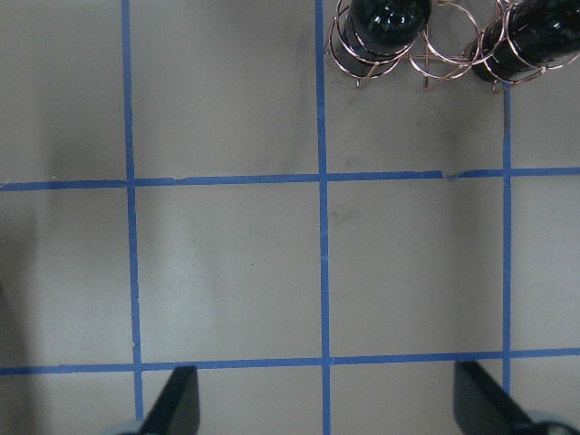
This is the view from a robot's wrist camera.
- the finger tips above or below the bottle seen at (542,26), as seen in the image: below
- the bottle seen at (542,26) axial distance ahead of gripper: 0.237 m
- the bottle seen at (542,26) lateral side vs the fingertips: right
